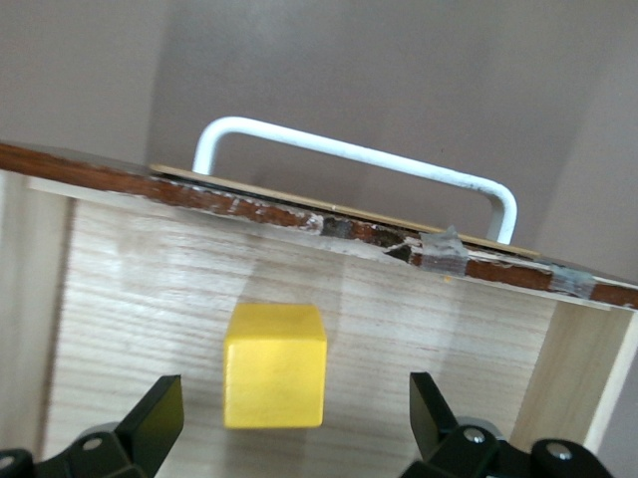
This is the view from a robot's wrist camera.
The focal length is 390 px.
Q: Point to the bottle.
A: no bottle in view
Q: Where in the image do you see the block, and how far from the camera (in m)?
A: <274, 363>, 0.179 meters
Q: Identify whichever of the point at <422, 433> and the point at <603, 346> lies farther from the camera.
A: the point at <603, 346>
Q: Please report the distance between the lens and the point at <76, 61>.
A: 0.286 meters
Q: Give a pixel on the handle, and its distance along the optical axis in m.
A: <357, 152>, 0.188 meters
